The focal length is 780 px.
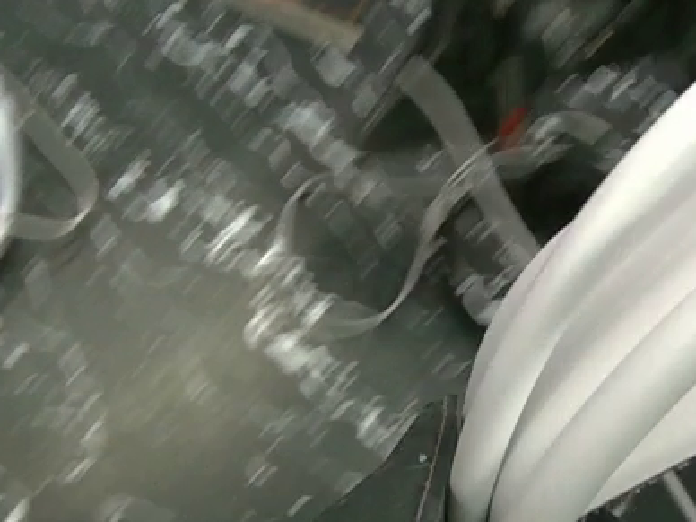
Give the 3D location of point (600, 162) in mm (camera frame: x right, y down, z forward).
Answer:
(201, -80, 603)

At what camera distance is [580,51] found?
1.374 feet

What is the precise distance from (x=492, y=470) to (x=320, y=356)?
469mm

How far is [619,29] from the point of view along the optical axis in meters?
0.41

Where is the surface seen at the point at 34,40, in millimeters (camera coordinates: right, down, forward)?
(-210, -150, 589)

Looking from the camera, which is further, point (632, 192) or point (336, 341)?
point (336, 341)

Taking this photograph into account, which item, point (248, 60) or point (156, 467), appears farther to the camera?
point (248, 60)

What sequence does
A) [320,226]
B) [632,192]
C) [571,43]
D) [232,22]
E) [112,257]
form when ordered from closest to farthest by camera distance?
[632,192] < [571,43] < [112,257] < [320,226] < [232,22]

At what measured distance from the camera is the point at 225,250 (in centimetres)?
56.7

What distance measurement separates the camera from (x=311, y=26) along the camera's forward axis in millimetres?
647

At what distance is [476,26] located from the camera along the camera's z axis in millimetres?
414

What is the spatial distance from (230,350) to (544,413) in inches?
18.45

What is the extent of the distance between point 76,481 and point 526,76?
35.7cm

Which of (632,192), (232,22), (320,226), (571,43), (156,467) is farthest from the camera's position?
(232,22)

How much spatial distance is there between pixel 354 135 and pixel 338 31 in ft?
0.30

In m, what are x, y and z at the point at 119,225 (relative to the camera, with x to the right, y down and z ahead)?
(-0.149, -0.023, 0.556)

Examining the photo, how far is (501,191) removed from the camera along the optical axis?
0.63m

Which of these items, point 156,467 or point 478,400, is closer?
point 478,400

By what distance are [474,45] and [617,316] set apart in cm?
35.9

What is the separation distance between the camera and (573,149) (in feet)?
2.01

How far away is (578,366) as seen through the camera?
86 millimetres

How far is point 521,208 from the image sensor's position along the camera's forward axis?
2.072 feet

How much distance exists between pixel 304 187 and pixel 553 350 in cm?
51.6
